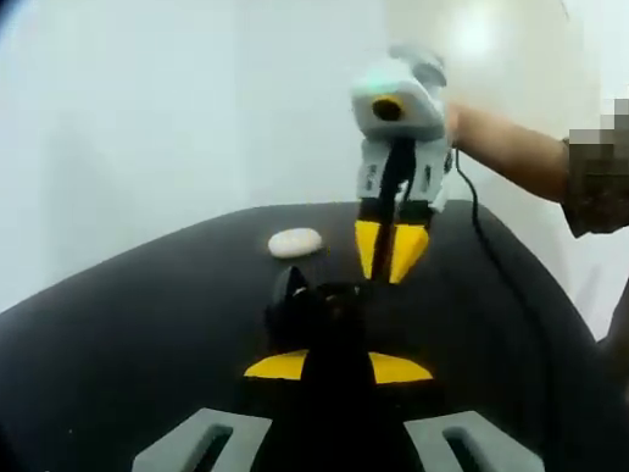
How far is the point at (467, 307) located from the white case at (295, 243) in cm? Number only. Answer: 19.6
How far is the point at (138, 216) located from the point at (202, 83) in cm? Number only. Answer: 40.9
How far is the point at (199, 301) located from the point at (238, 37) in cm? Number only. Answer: 87.0
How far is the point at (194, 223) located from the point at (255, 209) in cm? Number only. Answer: 19.3
